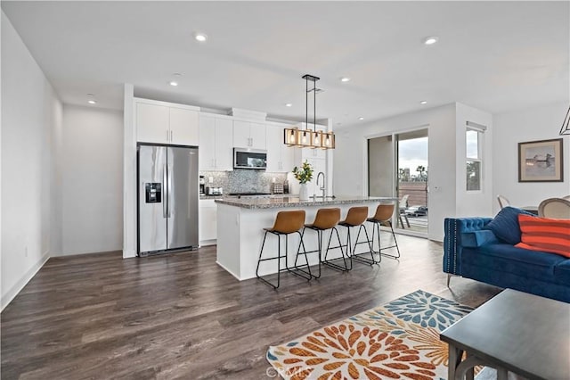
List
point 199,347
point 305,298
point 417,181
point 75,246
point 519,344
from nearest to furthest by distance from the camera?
point 519,344, point 199,347, point 305,298, point 75,246, point 417,181

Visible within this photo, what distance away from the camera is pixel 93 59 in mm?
3521

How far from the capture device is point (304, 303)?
2.83 m

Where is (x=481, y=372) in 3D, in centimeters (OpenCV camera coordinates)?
(129, 120, 183)

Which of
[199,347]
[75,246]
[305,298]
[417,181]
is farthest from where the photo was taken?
[417,181]

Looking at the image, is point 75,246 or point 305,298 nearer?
point 305,298

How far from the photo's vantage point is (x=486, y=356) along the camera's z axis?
3.97 feet

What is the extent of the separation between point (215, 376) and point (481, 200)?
6598mm

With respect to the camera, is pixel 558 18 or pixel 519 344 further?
pixel 558 18

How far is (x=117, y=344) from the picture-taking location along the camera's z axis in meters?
2.11

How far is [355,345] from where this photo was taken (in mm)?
2094

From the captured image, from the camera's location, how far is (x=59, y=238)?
16.7ft

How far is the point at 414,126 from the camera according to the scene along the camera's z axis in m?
6.27

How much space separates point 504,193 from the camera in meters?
6.26

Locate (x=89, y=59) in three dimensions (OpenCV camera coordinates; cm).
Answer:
(-247, -165, 352)

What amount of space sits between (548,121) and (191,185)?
23.6 feet

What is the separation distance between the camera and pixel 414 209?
6.64 metres

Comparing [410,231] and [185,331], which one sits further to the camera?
[410,231]

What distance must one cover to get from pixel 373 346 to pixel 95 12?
147 inches

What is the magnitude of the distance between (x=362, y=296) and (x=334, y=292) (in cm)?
31

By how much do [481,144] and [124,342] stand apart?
7.37 metres

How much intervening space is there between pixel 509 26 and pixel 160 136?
16.4 ft

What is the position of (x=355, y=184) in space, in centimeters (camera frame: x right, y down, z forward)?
(196, -16, 770)
